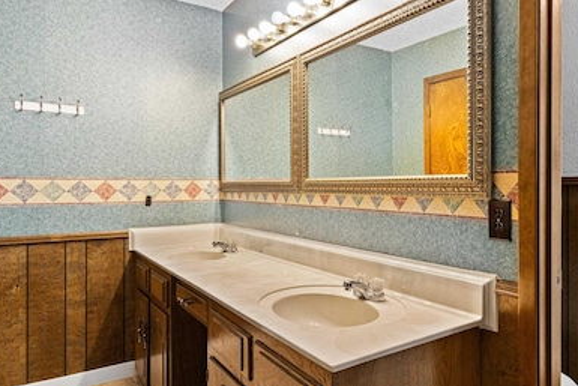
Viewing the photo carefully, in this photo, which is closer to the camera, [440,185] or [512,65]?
[512,65]

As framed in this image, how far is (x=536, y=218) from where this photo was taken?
1.09 meters

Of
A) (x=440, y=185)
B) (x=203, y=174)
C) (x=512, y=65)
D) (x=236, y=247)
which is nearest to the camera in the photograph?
(x=512, y=65)

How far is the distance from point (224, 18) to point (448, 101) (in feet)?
7.09

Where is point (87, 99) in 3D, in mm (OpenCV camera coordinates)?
(-1117, -532, 2808)

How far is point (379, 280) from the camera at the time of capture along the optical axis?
1464 millimetres

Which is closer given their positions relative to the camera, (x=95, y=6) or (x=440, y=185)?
(x=440, y=185)

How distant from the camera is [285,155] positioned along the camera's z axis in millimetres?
2306

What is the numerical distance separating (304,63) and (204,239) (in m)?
1.40

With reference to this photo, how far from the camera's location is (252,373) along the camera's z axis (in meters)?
1.31

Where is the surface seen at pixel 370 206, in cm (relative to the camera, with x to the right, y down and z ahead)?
(32, 5, 174)

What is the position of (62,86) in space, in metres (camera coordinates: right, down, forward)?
(-1.23, -0.59, 2.75)

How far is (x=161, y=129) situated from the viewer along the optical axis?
3.00m

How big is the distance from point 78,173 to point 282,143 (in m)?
1.24

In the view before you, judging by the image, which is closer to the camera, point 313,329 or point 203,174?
point 313,329

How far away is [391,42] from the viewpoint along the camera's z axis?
5.30 ft

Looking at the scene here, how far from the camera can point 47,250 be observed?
2.74 meters

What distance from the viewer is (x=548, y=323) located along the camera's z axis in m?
1.11

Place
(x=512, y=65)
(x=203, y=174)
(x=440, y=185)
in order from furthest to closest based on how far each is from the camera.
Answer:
(x=203, y=174)
(x=440, y=185)
(x=512, y=65)

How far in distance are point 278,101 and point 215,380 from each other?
4.55 feet

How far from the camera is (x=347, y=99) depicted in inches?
75.0

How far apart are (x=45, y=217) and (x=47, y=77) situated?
0.76 m

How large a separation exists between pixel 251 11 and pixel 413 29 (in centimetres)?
146
